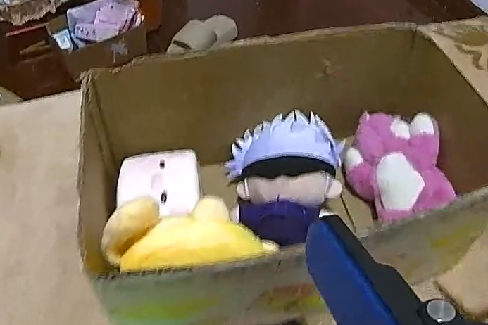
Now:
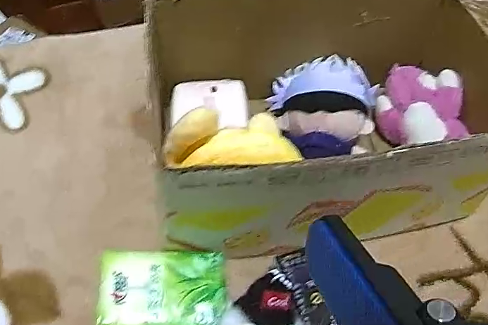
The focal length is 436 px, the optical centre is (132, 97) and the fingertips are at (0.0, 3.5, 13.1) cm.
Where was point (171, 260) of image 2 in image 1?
out of view
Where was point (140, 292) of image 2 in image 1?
out of view
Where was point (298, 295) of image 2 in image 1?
out of view
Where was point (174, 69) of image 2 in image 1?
[121, 144]
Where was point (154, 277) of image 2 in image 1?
out of view
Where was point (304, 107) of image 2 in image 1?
[264, 174]
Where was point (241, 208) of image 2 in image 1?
[188, 302]
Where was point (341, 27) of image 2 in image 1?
[302, 78]
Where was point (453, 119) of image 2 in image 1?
[430, 168]
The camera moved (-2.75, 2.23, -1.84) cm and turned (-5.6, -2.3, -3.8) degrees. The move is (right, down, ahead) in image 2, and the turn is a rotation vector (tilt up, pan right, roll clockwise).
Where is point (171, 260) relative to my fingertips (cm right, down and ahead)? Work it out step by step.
In image 1: out of view, so can't triangulate
Estimated depth: about 24.0 cm
Right of the camera: about 2.3 cm
Down from the camera: about 9.5 cm
From the fingertips = (right, down, depth) - fingertips = (2.3, 9.5, 24.0) - (0.0, 3.5, 13.1) = (2.3, 6.0, 10.9) cm
If I closed now, would that point be between the fingertips? no
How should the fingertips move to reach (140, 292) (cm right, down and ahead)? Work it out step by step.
In image 1: out of view, so can't triangulate
Estimated depth: about 22.6 cm
Right of the camera: about 0.4 cm
Down from the camera: about 10.9 cm
From the fingertips = (right, down, depth) - fingertips = (0.4, 10.9, 22.6) - (0.0, 3.5, 13.1) = (0.4, 7.4, 9.5) cm
If I closed now, would that point be between the fingertips? no
